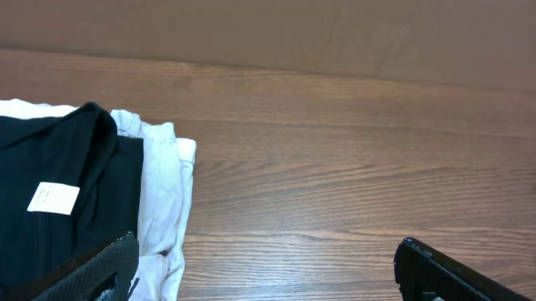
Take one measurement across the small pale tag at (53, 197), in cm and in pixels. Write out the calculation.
Real span ≈ 2.6 cm
Edge pixels: (52, 212), (55, 183)
Span in the image = sqrt((55 - 52)^2 + (212 - 183)^2) = 29 px
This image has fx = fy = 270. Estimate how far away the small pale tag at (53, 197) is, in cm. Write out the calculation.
Distance from the camera = focal length * real span / span in the image = 270 * 2.6 / 29 = 24.2 cm
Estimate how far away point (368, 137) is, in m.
0.535
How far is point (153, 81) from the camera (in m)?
0.540
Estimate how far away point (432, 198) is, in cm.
47.0
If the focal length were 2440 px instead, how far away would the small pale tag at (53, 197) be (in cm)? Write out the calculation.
Distance from the camera = focal length * real span / span in the image = 2440 * 2.6 / 29 = 218.8 cm
